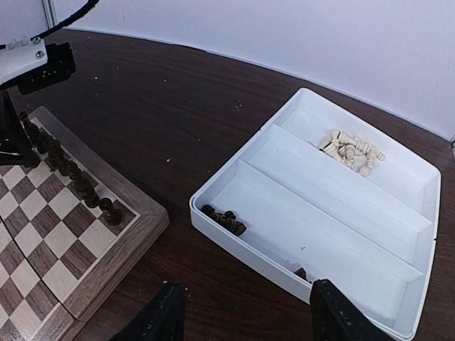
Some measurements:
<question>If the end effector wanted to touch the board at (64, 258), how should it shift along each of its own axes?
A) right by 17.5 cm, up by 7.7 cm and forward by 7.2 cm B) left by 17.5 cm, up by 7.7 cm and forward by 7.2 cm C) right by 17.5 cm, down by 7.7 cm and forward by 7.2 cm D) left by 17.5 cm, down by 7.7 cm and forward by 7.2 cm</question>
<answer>D</answer>
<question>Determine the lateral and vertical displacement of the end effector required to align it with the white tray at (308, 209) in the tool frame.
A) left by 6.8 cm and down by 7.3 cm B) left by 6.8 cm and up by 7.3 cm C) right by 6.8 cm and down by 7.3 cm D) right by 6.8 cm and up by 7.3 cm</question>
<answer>C</answer>
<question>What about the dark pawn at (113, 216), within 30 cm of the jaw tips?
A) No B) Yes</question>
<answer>B</answer>
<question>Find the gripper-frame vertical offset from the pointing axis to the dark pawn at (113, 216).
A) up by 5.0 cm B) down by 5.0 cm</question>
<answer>B</answer>
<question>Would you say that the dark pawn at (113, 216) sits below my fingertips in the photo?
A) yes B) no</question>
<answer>B</answer>
